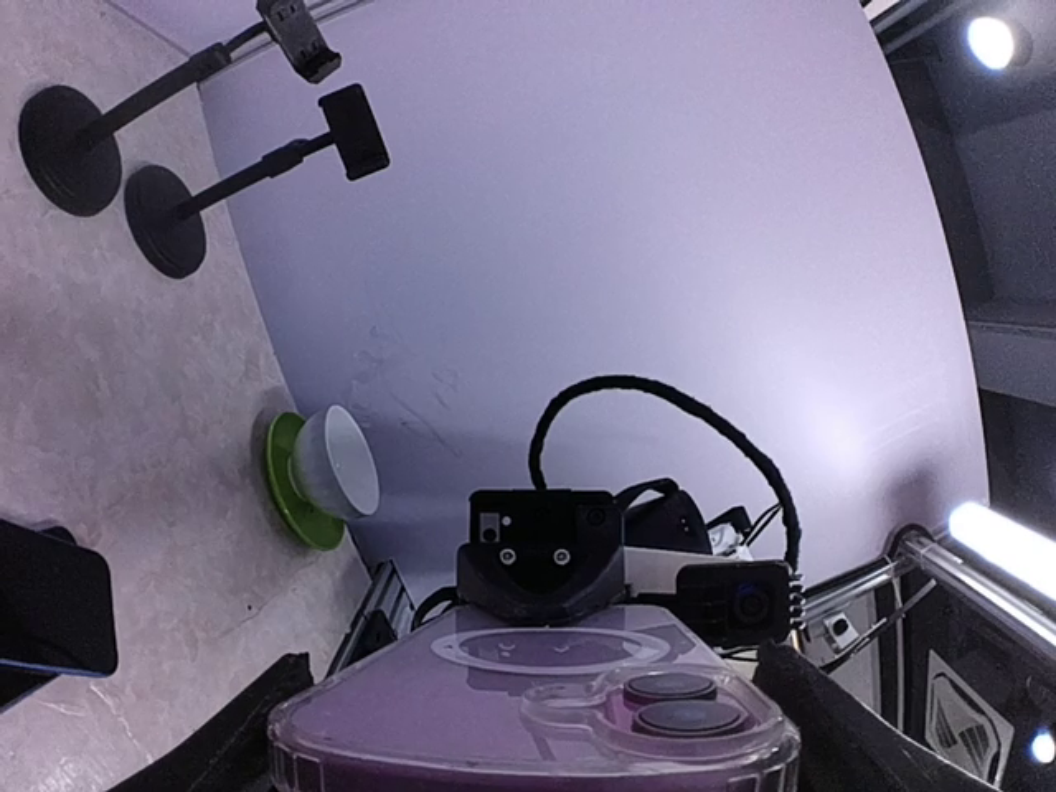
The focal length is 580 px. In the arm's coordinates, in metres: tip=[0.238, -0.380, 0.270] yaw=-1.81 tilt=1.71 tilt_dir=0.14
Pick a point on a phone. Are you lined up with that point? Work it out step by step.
Phone: pixel (56, 598)
Where the gripper would land if it went straight down: left of the picture
Error right in the picture ≈ -0.035 m, ignoring height (the point only appears right of the landing spot because of the viewpoint)
Error up in the picture ≈ 0.115 m
Picture right, in the arm's axes = (cos(yaw), sin(yaw)) = (cos(-1.81), sin(-1.81)) = (-0.237, -0.972)
Picture up, in the arm's axes = (-sin(yaw), cos(yaw)) = (0.972, -0.237)
Move = error right * picture right + error up * picture up = -0.035 * (-0.237, -0.972) + 0.115 * (0.972, -0.237) = (0.120, 0.007) m
Goal = tip + move = (0.238, -0.380) + (0.120, 0.007) = (0.358, -0.373) m
Length of the move = sqrt(0.120^2 + 0.007^2) = 0.120 m
Lined up (within 0.02 m)? 0.120 >= 0.02, so no
